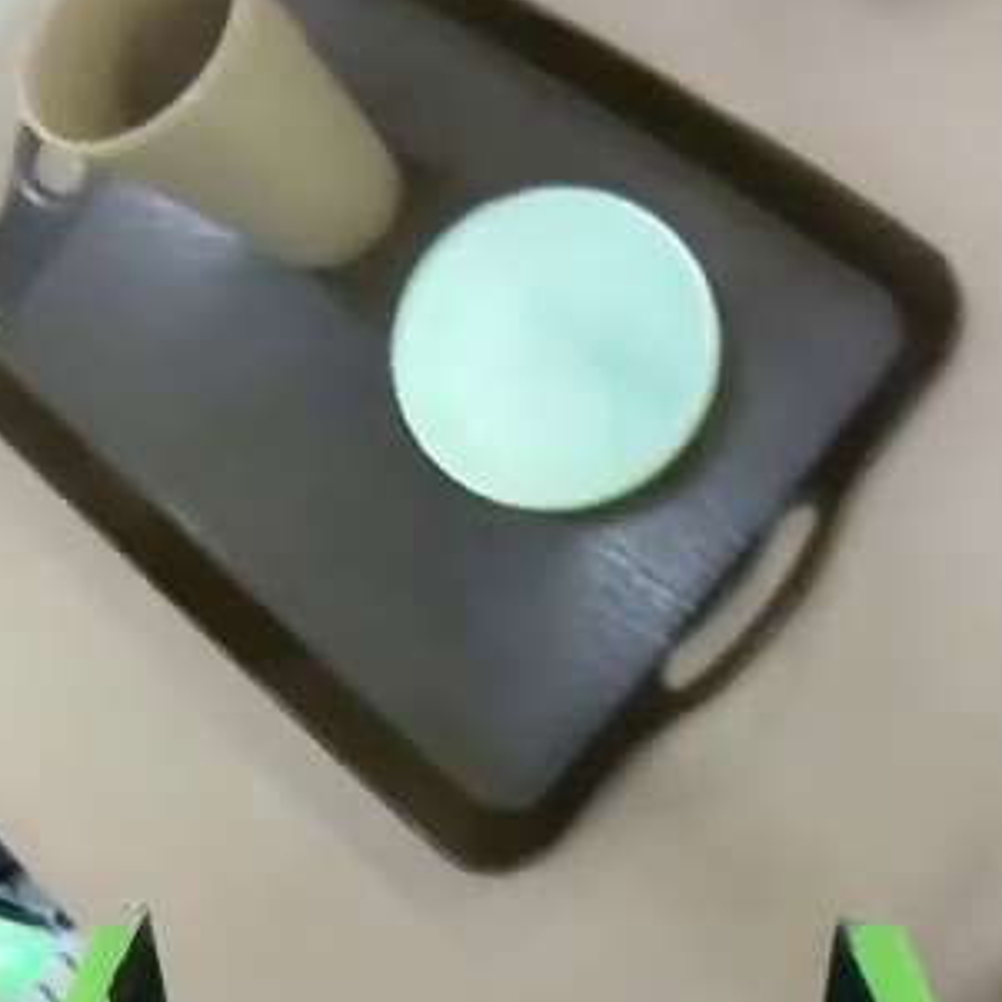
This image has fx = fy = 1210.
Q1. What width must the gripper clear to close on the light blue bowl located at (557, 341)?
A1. 11.6 cm

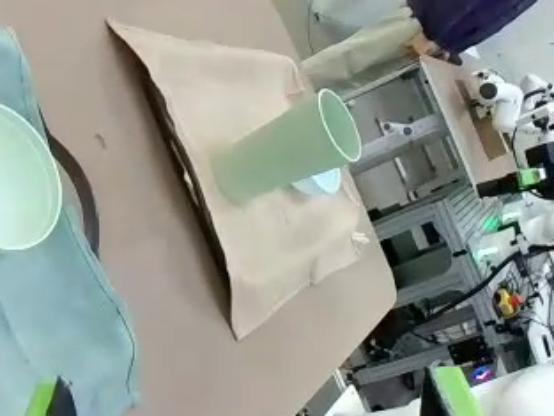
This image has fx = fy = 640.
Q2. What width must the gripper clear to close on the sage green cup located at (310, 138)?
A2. 7.5 cm

